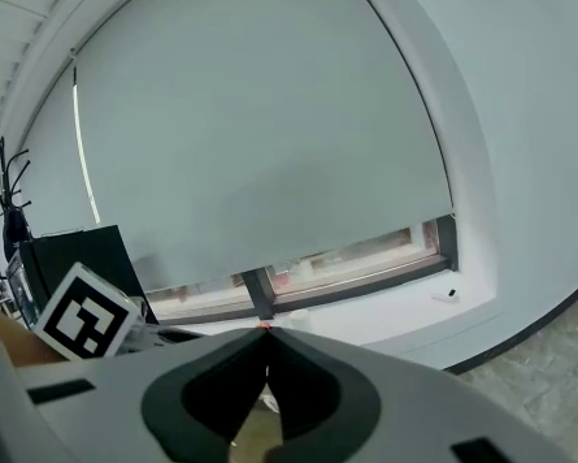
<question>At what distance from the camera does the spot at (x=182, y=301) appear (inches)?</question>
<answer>roughly 47.2 in</answer>
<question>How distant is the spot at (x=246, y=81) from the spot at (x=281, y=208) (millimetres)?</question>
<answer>roughly 524 mm</answer>
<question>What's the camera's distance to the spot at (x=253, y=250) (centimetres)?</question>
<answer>roughly 78.3 cm</answer>
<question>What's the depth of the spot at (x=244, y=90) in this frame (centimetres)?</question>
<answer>roughly 65.5 cm</answer>
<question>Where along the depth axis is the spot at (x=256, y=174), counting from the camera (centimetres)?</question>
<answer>roughly 71.9 cm</answer>
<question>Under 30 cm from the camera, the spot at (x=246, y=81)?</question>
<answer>no</answer>
